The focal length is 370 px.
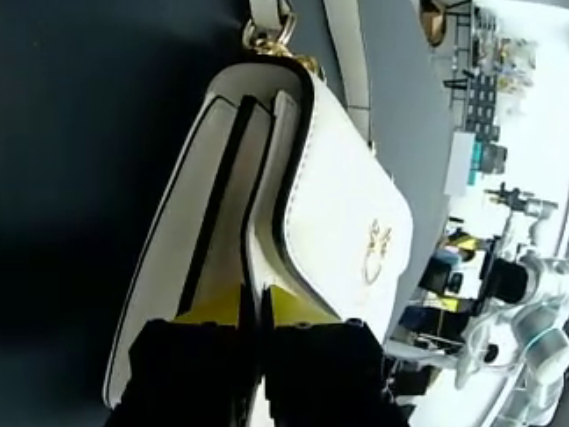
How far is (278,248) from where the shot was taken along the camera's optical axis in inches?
4.49

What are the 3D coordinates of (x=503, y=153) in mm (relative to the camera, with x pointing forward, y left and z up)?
(4667, -3178, 741)

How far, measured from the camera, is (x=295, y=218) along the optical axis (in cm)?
11.6

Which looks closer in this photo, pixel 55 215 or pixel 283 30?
pixel 55 215

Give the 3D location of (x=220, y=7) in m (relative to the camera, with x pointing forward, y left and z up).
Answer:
(0.126, 0.024, 0.079)

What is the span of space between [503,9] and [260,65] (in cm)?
581.0

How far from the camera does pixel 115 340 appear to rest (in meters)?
0.122

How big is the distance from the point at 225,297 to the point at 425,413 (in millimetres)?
6186

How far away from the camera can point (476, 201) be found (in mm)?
5236

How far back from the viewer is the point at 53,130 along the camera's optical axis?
0.284 ft

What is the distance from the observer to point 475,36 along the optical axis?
4.495m

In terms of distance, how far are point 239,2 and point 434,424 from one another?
6.377 meters

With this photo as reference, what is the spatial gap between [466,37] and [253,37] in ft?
18.871

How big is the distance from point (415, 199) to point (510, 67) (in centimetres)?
536.9

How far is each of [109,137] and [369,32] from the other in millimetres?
247

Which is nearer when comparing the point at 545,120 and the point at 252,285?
the point at 252,285

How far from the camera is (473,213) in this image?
529.7cm

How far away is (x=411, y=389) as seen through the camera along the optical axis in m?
2.619

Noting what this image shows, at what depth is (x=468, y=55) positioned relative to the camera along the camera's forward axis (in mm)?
4630

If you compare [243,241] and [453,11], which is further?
[453,11]

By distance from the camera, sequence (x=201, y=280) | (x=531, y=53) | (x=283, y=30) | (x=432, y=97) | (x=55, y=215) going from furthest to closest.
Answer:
(x=531, y=53)
(x=432, y=97)
(x=283, y=30)
(x=201, y=280)
(x=55, y=215)

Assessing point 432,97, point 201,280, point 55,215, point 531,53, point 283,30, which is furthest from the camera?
point 531,53

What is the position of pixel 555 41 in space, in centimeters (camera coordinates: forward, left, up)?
(409.7, -424.0, 237.7)
